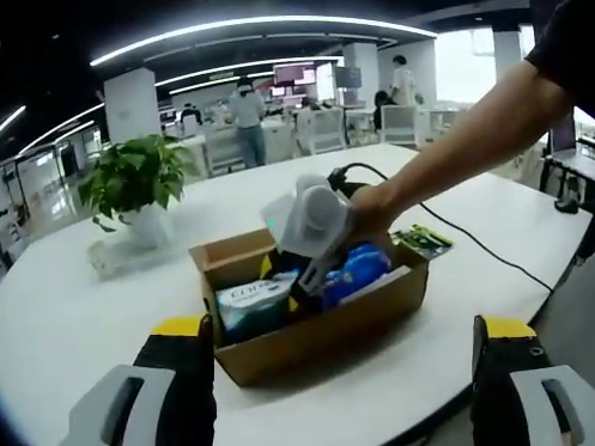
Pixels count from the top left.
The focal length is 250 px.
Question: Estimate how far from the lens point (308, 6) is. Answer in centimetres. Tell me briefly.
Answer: Close to 341.6 centimetres.

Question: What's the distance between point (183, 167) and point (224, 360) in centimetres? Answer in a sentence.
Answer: It's about 57.1 centimetres.

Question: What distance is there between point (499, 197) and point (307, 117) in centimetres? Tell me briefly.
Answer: 261.4 centimetres or so.

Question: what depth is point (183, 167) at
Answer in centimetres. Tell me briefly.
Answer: About 66.4 centimetres from the camera.

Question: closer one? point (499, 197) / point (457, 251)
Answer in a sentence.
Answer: It's point (457, 251).

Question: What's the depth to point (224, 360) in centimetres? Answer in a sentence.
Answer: Point (224, 360) sits about 24.4 centimetres away.

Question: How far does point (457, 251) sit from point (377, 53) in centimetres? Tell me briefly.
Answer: Close to 782.8 centimetres.

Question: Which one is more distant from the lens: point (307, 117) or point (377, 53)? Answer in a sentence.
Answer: I'd go with point (377, 53).

